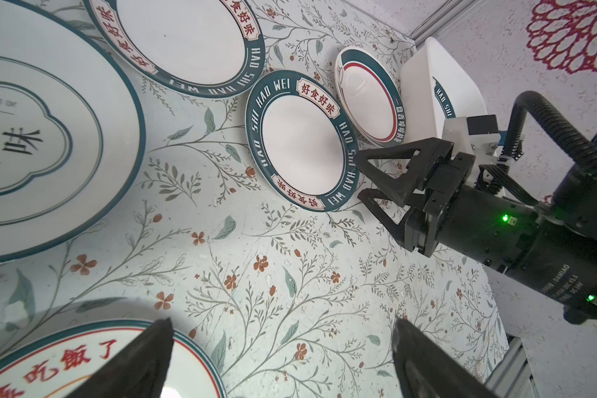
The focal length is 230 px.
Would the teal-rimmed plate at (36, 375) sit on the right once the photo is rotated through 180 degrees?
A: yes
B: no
A: yes
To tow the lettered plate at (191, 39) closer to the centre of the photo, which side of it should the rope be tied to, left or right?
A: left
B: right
B: right
